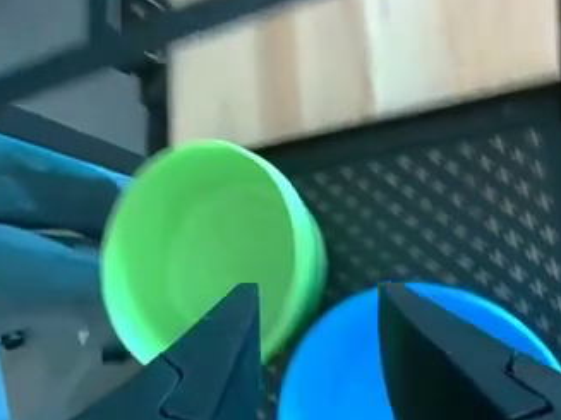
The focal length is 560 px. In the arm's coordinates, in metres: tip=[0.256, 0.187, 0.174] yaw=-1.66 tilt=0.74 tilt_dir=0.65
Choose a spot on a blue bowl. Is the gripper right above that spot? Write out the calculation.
Blue bowl: pixel (347, 414)
Spot straight below the gripper: (502, 312)
Gap right in the picture: about -0.068 m
Gap up in the picture: about -0.048 m
Picture right, in the arm's axes = (cos(yaw), sin(yaw)) = (cos(-1.66), sin(-1.66)) = (-0.089, -0.996)
Picture up, in the arm's axes = (-sin(yaw), cos(yaw)) = (0.996, -0.089)
Move = gap right * picture right + gap up * picture up = -0.068 * (-0.089, -0.996) + (-0.048) * (0.996, -0.089) = (-0.042, 0.072) m
Target = tip + move = (0.256, 0.187) + (-0.042, 0.072) = (0.214, 0.259) m
Length of the move = sqrt((-0.042)^2 + 0.072^2) = 0.083 m
Lined up (within 0.02 m)? 0.083 >= 0.02, so no
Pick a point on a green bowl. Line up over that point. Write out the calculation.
Green bowl: pixel (205, 256)
Spot straight below the gripper: (502, 312)
Gap right in the picture: about -0.160 m
Gap up in the picture: about 0.032 m
Picture right, in the arm's axes = (cos(yaw), sin(yaw)) = (cos(-1.66), sin(-1.66)) = (-0.089, -0.996)
Picture up, in the arm's axes = (-sin(yaw), cos(yaw)) = (0.996, -0.089)
Move = gap right * picture right + gap up * picture up = -0.160 * (-0.089, -0.996) + 0.032 * (0.996, -0.089) = (0.046, 0.157) m
Target = tip + move = (0.256, 0.187) + (0.046, 0.157) = (0.302, 0.344) m
Length of the move = sqrt(0.046^2 + 0.157^2) = 0.164 m
Lined up to begin with (within 0.02 m)? 0.164 >= 0.02, so no
